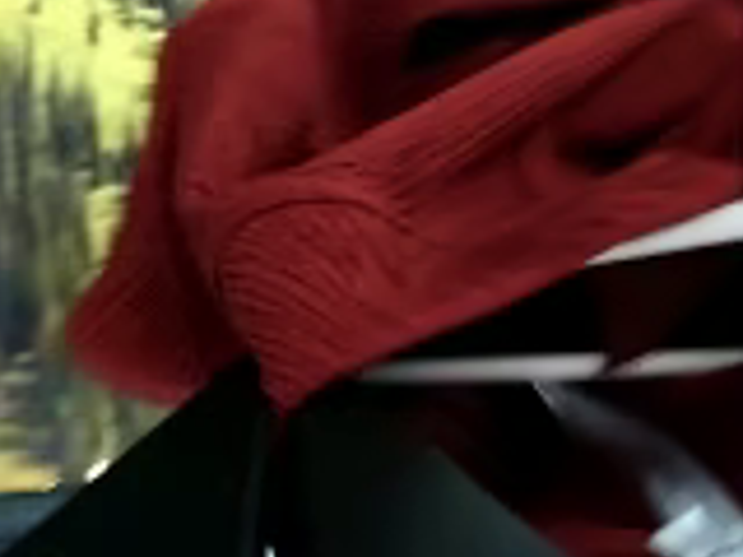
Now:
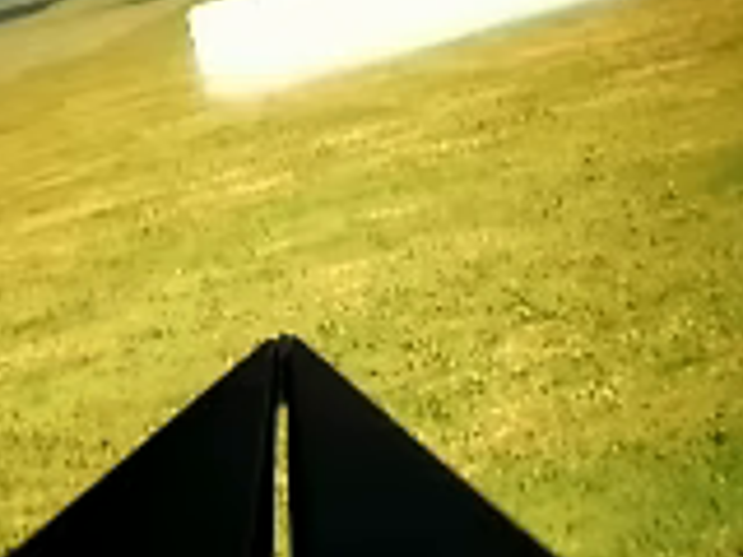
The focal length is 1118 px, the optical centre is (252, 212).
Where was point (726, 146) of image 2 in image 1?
out of view
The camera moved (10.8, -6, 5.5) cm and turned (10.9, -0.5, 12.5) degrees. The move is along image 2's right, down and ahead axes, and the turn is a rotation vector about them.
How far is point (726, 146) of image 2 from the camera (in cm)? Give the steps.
Match in image 1: out of view, so can't triangulate
Depth by eye ≈ 49.8 cm
